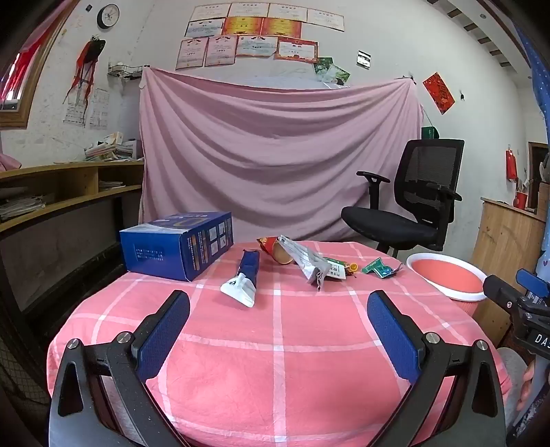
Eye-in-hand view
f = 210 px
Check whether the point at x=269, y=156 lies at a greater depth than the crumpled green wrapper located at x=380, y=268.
yes

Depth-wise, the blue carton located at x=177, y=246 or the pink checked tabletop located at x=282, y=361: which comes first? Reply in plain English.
Of the pink checked tabletop located at x=282, y=361 and the blue carton located at x=177, y=246, the one nearer the lens is the pink checked tabletop.

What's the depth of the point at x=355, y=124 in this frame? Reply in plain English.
Relative to the camera, the point at x=355, y=124 sits at a depth of 112.2 cm.

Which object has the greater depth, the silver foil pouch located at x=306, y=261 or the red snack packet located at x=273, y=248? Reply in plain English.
Comparing the red snack packet located at x=273, y=248 and the silver foil pouch located at x=306, y=261, the more distant object is the red snack packet.

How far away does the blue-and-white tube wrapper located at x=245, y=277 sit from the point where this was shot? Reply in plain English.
The blue-and-white tube wrapper located at x=245, y=277 is at a depth of 26.0 cm.

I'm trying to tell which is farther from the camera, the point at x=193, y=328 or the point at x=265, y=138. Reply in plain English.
Between the point at x=193, y=328 and the point at x=265, y=138, the more distant from the lens is the point at x=265, y=138.

